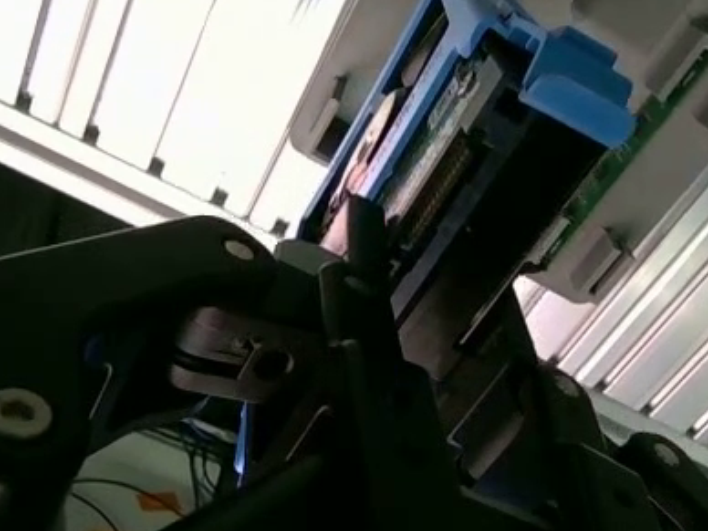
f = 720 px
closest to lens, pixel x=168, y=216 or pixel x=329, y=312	pixel x=329, y=312
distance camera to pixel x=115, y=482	57.7 in
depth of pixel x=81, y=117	16.4 in
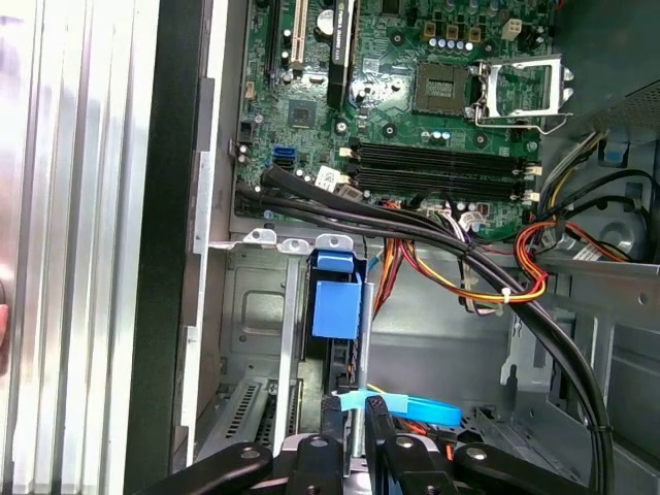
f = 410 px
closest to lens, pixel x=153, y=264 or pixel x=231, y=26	pixel x=153, y=264
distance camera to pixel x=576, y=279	10.8 in
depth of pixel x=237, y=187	12.1 in
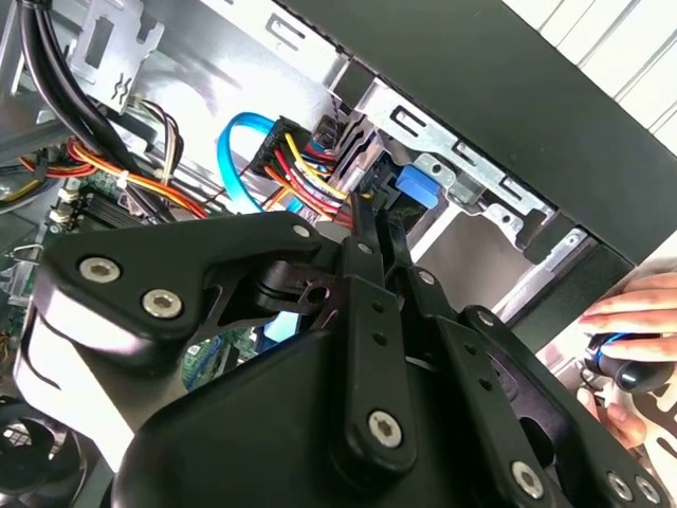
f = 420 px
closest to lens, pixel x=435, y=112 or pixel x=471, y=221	pixel x=435, y=112
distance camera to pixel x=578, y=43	11.0 in
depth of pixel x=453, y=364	3.4 in
